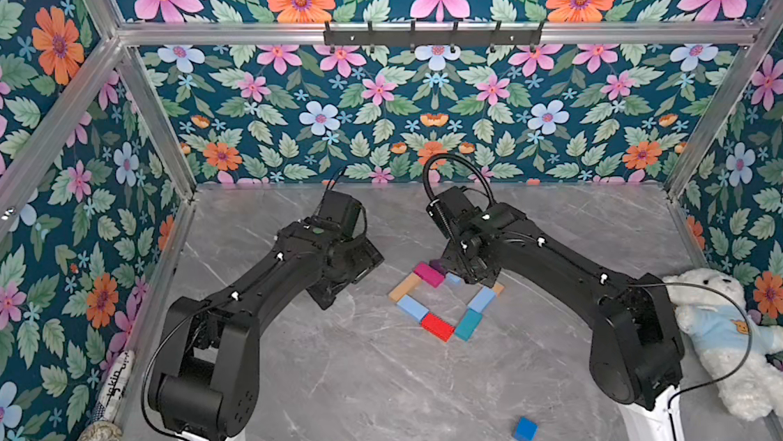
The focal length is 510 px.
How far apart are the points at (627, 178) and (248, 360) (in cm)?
105.6
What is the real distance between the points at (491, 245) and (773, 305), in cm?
64.1
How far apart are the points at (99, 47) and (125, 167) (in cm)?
23.0
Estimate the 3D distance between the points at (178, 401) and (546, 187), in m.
0.970
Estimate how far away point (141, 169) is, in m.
1.084
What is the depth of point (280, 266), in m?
0.615
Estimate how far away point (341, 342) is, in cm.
97.4
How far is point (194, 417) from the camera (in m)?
0.503
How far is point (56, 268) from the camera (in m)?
0.838
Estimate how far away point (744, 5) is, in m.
0.924
